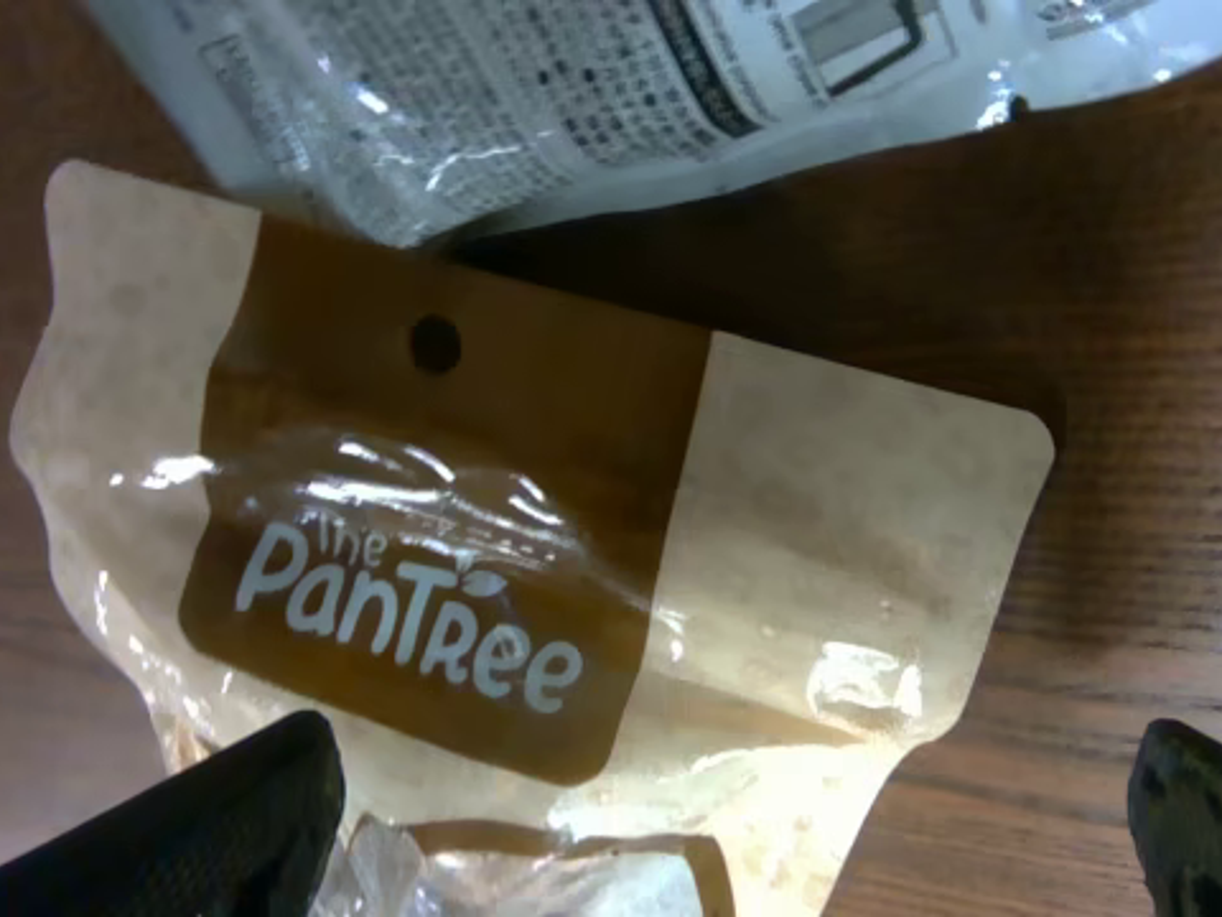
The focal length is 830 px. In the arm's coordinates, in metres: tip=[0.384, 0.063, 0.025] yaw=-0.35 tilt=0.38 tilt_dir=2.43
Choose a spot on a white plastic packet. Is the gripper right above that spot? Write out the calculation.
White plastic packet: at (411, 115)
Going straight down, the gripper lands at: (784, 672)
Gap right in the picture ≈ -0.046 m
Gap up in the picture ≈ 0.071 m
Picture right, in the arm's axes = (cos(yaw), sin(yaw)) = (cos(-0.35), sin(-0.35)) = (0.939, -0.343)
Picture up, in the arm's axes = (-sin(yaw), cos(yaw)) = (0.343, 0.939)
Move = gap right · picture right + gap up · picture up = -0.046 · (0.939, -0.343) + 0.071 · (0.343, 0.939) = (-0.019, 0.082) m
New position = tip + move = (0.384, 0.063) + (-0.019, 0.082) = (0.365, 0.145) m
Distance to move = √((-0.019)² + 0.082²) = 0.084 m
Lined up (within 0.02 m)? 0.084 ≥ 0.02, so no
